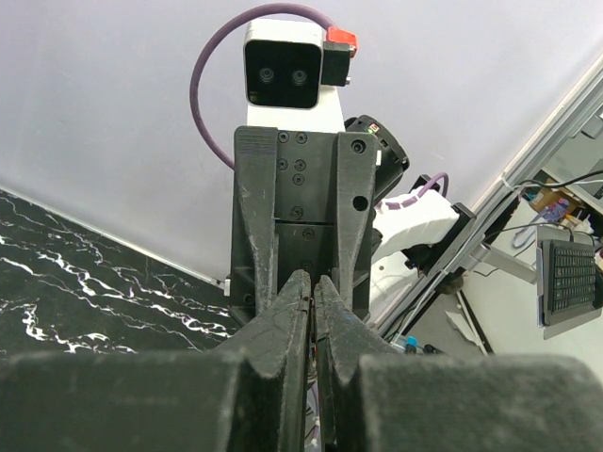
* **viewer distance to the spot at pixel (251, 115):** 24 centimetres.
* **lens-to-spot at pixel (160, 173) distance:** 76 centimetres.
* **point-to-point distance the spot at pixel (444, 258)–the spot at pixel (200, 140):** 46 centimetres.
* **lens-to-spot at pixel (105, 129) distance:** 72 centimetres.
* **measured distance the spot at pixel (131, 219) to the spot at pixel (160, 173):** 12 centimetres.
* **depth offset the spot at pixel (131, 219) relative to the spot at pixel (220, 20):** 17 centimetres.
